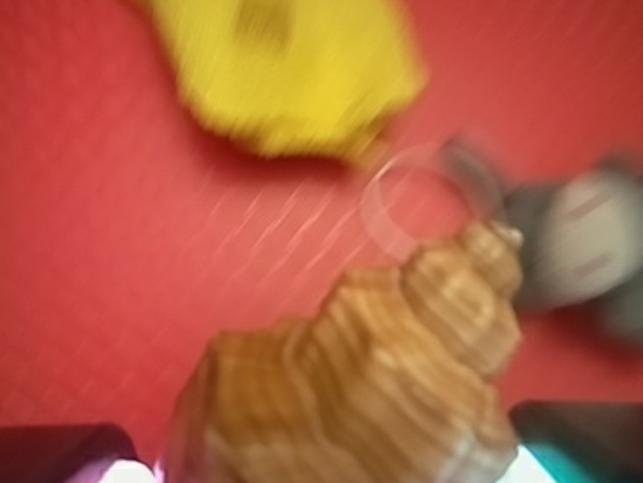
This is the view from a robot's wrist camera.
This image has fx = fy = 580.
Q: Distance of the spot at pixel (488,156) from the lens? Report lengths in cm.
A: Roughly 17.9 cm.
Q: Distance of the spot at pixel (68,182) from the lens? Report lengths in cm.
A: Roughly 17.0 cm.
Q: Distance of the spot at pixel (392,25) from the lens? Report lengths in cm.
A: Roughly 16.4 cm.
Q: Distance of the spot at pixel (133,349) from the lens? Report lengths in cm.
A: Roughly 16.8 cm.
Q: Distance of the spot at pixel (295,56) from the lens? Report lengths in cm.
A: Roughly 15.2 cm.
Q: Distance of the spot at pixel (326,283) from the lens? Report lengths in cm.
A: Roughly 17.8 cm.
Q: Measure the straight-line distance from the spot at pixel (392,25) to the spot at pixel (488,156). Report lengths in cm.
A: Roughly 4.9 cm.
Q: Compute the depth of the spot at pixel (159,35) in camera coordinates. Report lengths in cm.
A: Roughly 17.8 cm.
